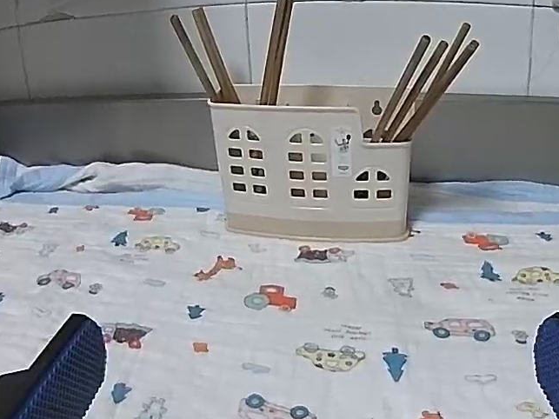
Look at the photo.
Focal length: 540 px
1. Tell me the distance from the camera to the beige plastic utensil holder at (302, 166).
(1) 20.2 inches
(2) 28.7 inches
1
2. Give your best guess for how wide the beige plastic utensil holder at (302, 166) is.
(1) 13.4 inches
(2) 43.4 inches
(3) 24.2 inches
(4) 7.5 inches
4
